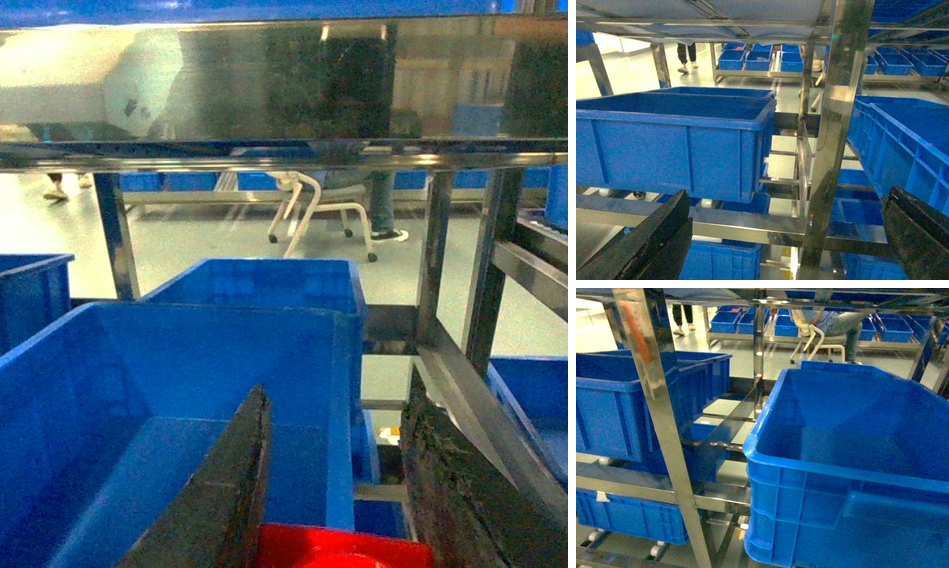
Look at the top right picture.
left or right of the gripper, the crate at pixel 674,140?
left
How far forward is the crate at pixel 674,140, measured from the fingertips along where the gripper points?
Roughly 31 cm ahead of the tips.
